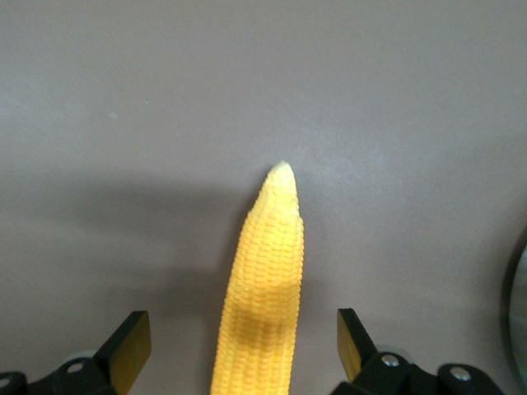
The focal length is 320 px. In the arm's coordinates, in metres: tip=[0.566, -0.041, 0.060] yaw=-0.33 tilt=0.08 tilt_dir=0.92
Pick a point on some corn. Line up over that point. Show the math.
Corn: at (266, 271)
Going straight down, the gripper lands at: (245, 306)
Gap right in the picture ~ 0.012 m
Gap up in the picture ~ 0.019 m
Picture right, in the arm's axes = (cos(yaw), sin(yaw)) = (cos(-0.33), sin(-0.33)) = (0.946, -0.324)
Picture up, in the arm's axes = (-sin(yaw), cos(yaw)) = (0.324, 0.946)
Move = gap right * picture right + gap up * picture up = 0.012 * (0.946, -0.324) + 0.019 * (0.324, 0.946) = (0.018, 0.014) m
Target = tip + move = (0.566, -0.041) + (0.018, 0.014) = (0.584, -0.027) m
Length of the move = sqrt(0.018**2 + 0.014**2) = 0.023 m
Lined up before moving (within 0.02 m)? 0.023 >= 0.02, so no
